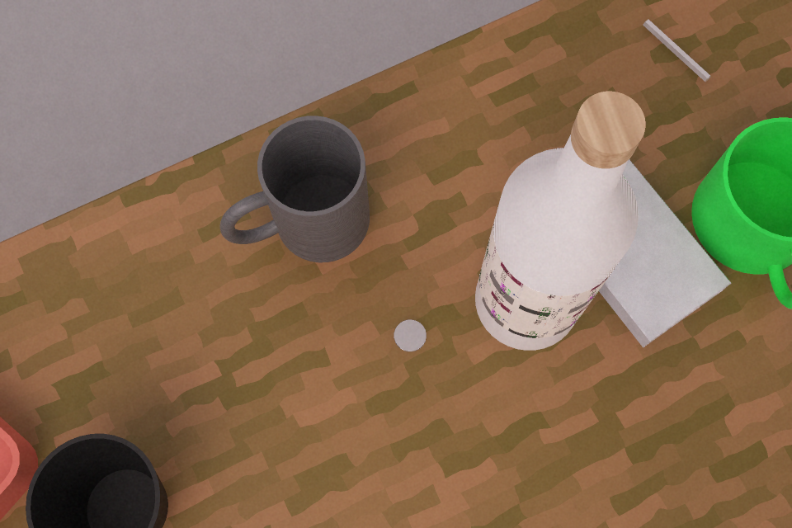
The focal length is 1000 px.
### Measure the coin at (410, 335) to the mug at (308, 181), straight line.
1: 7.0 cm 2: 13.9 cm
2

### Depth to the point at (753, 240), please.
1: 67.6 cm 2: 102.8 cm 3: 44.4 cm
1

### What distance is the mug at (308, 181) from the camera at?
1: 74.9 cm 2: 135.6 cm 3: 41.4 cm
1

### how much behind the point at (608, 133) is the point at (41, 52)
1: 123.4 cm 2: 61.6 cm
1

### Looking at this photo, what's the depth of the coin at (410, 335)?
1: 38.8 cm 2: 71.7 cm
2

